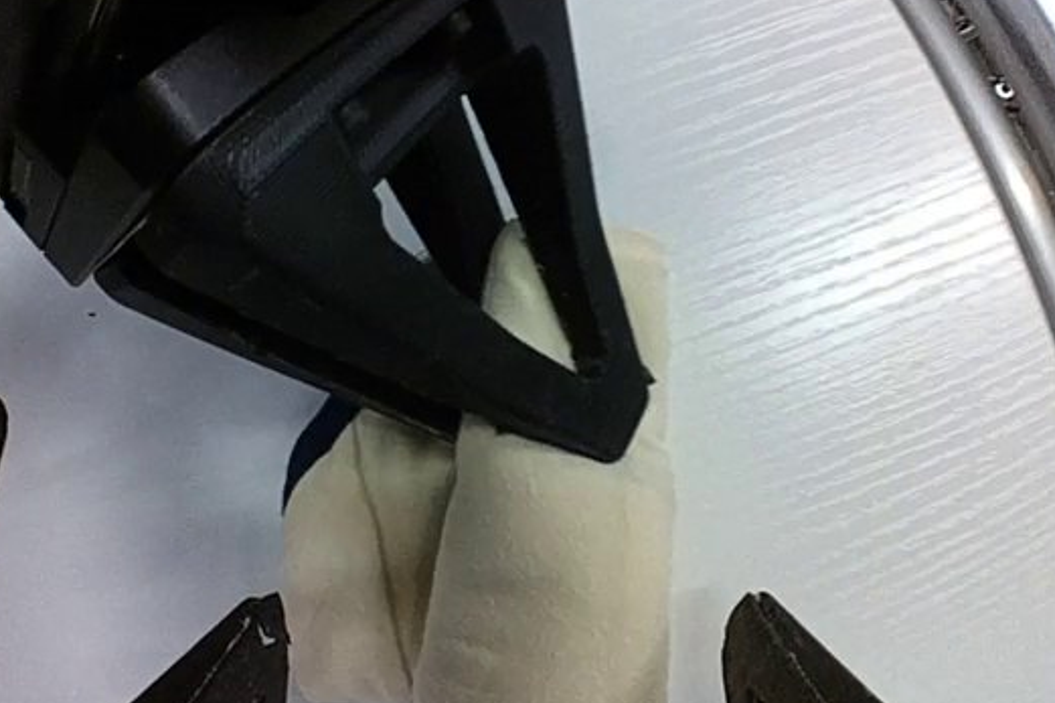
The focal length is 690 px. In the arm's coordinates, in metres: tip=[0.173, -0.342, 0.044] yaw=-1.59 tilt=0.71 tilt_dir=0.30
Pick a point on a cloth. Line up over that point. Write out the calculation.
Cloth: at (478, 584)
Where the gripper would land: (510, 635)
Offset right in the picture ≈ -0.005 m
Offset up in the picture ≈ 0.008 m
Picture right, in the arm's axes = (cos(yaw), sin(yaw)) = (cos(-1.59), sin(-1.59)) = (-0.019, -1.000)
Picture up, in the arm's axes = (-sin(yaw), cos(yaw)) = (1.000, -0.019)
Move = offset right · picture right + offset up · picture up = -0.005 · (-0.019, -1.000) + 0.008 · (1.000, -0.019) = (0.008, 0.005) m
Goal = tip + move = (0.173, -0.342) + (0.008, 0.005) = (0.181, -0.337) m
Length of the move = √(0.008² + 0.005²) = 0.009 m
Lined up already (within 0.02 m)? 0.009 < 0.02, so yes
